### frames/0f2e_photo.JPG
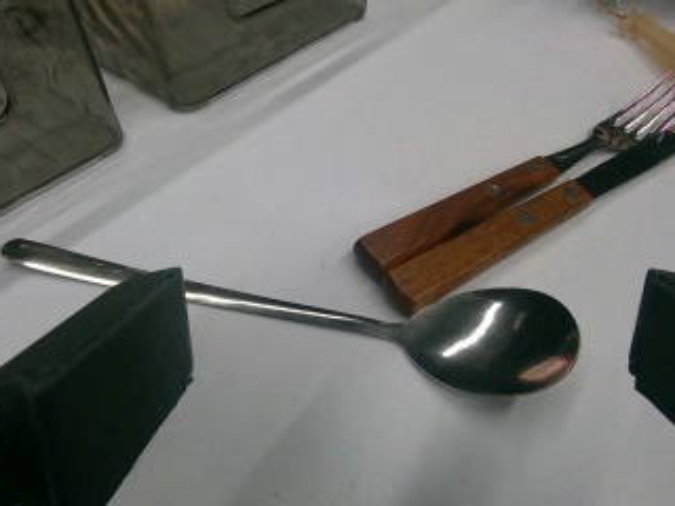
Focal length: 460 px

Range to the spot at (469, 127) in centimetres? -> 22.0 cm.
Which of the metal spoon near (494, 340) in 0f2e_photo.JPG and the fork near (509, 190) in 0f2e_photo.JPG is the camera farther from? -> The fork.
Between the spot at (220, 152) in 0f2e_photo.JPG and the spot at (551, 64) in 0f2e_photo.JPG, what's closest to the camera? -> The spot at (220, 152) in 0f2e_photo.JPG.
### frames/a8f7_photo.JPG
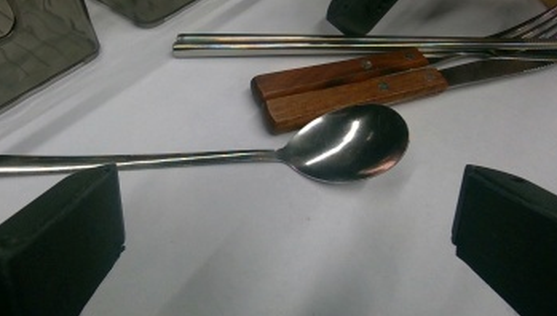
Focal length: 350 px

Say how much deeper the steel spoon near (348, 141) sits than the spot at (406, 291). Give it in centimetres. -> 2.4 cm.
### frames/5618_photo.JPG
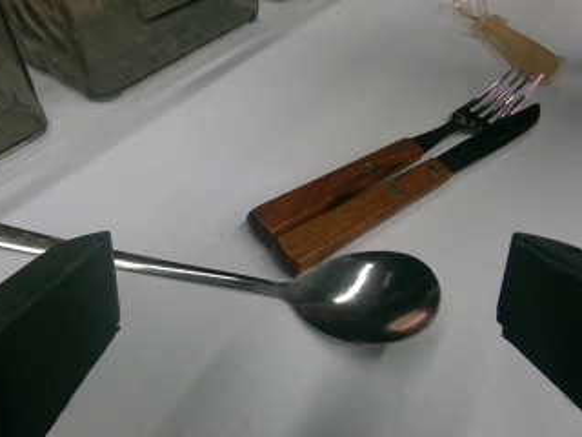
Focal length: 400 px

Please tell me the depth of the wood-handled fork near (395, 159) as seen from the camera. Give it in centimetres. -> 19.1 cm.
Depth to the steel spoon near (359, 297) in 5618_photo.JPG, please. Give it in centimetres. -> 13.5 cm.
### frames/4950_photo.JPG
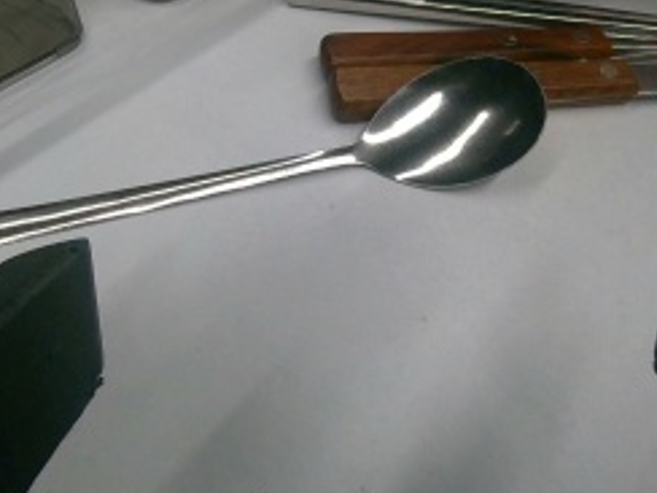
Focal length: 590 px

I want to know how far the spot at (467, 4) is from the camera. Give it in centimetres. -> 20.9 cm.
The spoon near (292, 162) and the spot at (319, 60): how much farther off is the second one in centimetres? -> 2.7 cm.
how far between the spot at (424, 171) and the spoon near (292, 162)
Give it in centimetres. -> 3.8 cm.
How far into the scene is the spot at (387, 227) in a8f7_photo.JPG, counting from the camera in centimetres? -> 14.1 cm.
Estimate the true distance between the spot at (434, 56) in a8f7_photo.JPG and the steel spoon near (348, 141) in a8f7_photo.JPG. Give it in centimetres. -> 9.4 cm.
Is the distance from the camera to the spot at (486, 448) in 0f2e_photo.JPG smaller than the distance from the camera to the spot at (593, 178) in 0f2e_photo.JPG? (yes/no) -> Yes.
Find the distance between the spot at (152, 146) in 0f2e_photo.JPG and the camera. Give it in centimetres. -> 20.1 cm.
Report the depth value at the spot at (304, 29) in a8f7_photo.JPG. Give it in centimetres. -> 21.5 cm.
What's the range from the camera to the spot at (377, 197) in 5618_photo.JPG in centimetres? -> 17.1 cm.
